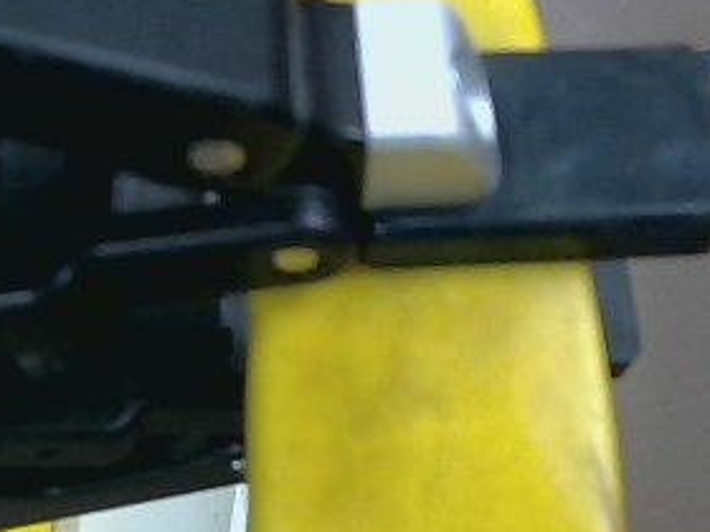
Distance of pixel column 690, row 196 from the lens? -> 10.9 centimetres
What's the camera depth reading for pixel column 11, row 117? -> 9.3 centimetres
I need to know which of pixel column 209, row 358 and pixel column 62, row 262 is farther from the camera. -> pixel column 209, row 358
